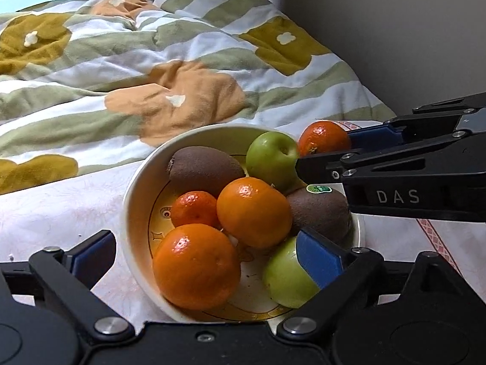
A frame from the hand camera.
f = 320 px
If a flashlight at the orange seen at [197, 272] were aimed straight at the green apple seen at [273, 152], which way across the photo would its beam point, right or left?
right

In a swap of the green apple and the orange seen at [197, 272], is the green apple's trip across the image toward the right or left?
left

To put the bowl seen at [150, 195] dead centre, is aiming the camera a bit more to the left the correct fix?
yes

